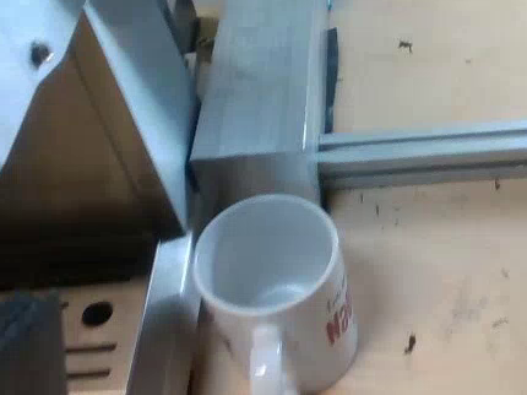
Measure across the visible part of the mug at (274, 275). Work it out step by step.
Actual span ≈ 12.0 cm
Edges: (241, 201), (324, 388)
Span in pixels = √((324 - 241)² + (388 - 201)²) = 205 px
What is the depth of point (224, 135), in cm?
50.1
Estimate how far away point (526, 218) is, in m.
0.50
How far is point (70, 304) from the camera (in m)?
0.45
